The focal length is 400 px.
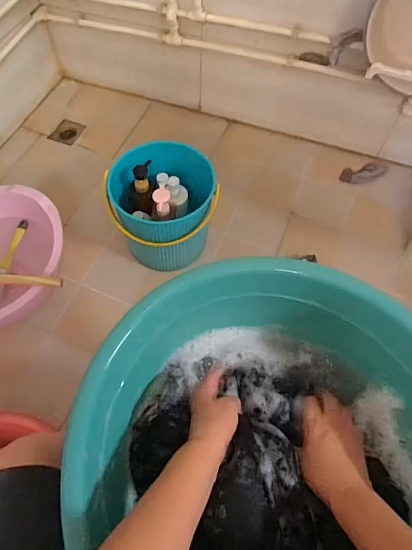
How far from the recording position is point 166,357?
22.57 inches

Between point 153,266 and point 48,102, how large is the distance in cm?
84.0

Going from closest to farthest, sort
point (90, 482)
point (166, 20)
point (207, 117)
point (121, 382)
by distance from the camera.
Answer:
point (90, 482)
point (121, 382)
point (166, 20)
point (207, 117)

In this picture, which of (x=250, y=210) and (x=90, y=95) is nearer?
(x=250, y=210)

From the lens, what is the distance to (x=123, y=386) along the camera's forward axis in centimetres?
49.1

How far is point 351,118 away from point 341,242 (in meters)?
0.381

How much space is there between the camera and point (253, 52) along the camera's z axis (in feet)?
3.618

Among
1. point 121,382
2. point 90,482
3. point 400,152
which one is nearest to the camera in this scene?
point 90,482

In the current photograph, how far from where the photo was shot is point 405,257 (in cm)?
109.8

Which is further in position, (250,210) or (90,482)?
(250,210)

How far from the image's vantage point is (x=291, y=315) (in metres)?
0.610

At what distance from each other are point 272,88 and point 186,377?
0.970 metres

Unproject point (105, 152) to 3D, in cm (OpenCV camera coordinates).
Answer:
(-36.1, -44.3, 135.2)

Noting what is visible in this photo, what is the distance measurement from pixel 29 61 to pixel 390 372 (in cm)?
137.8

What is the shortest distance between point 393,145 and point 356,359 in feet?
2.952

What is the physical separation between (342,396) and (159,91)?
1.170m

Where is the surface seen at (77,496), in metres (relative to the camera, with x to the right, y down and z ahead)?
(-0.124, 0.206, 0.397)

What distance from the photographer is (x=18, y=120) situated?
1289 mm

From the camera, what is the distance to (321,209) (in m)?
1.238

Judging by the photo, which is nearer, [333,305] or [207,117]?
[333,305]

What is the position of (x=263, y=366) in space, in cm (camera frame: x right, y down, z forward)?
(7.8, 12.3, 59.8)

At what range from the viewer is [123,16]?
1115 millimetres

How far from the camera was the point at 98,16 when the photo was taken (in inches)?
45.22
